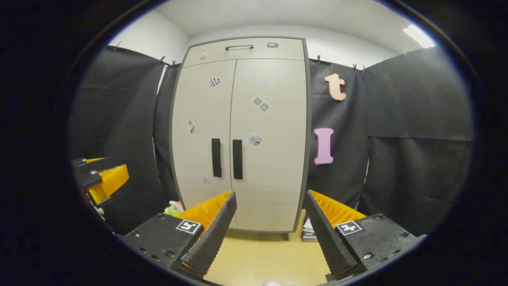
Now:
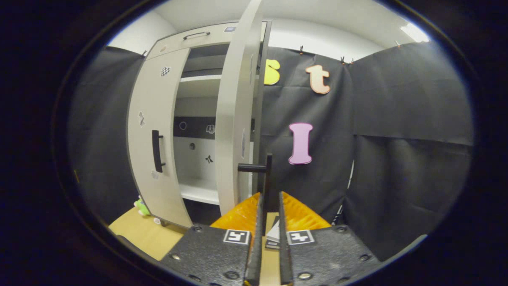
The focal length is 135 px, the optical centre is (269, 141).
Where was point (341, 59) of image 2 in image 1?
[354, 66]
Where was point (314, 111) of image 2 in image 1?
[333, 116]
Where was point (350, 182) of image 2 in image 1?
[366, 179]
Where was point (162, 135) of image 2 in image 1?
[221, 142]
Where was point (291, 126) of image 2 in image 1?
[315, 131]
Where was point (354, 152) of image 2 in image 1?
[368, 152]
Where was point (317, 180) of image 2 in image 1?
[338, 178]
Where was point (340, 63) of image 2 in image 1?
[353, 70]
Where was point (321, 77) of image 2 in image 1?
[338, 85]
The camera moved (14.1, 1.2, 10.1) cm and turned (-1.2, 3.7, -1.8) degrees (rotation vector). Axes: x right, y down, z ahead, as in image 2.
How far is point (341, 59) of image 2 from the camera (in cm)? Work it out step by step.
In image 1: (354, 66)
Lens distortion: too large to triangulate
Estimated depth ≈ 88.7 cm
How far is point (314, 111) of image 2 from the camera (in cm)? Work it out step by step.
In image 1: (333, 116)
Lens distortion: too large to triangulate
Estimated depth ≈ 91.2 cm
